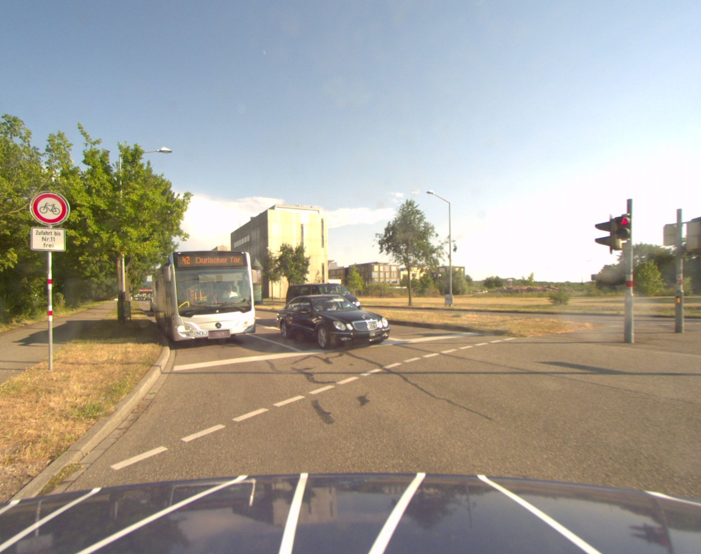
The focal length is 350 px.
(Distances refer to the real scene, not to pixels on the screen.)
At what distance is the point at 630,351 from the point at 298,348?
8.01 metres

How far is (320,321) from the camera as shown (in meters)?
9.27

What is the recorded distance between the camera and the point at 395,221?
37.0 meters

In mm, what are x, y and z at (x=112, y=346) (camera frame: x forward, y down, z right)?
(9811, 2159, -7507)

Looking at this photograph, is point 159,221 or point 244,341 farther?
point 159,221

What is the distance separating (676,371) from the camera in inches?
272

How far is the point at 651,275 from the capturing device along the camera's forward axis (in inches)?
2095

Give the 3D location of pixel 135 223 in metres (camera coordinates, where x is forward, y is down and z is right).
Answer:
(13.72, -2.30, -9.17)

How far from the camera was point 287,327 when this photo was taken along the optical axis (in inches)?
437

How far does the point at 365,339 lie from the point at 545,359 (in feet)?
13.2

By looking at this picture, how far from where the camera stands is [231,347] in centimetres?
1043

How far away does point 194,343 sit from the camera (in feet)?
31.1

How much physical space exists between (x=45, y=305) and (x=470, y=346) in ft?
88.8

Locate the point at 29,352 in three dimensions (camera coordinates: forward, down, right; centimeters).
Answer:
(868, 216, -928)

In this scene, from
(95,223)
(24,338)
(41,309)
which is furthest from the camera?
(41,309)

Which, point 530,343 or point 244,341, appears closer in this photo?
point 530,343

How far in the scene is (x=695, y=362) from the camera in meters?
7.71

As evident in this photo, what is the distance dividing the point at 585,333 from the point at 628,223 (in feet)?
13.9

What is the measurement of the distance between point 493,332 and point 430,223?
26089 mm

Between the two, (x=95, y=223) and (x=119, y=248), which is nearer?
(x=119, y=248)

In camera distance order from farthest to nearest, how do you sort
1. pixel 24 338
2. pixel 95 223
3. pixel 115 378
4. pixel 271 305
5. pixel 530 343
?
pixel 271 305
pixel 95 223
pixel 24 338
pixel 530 343
pixel 115 378

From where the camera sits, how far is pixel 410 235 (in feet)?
114

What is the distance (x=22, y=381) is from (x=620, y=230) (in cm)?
1347
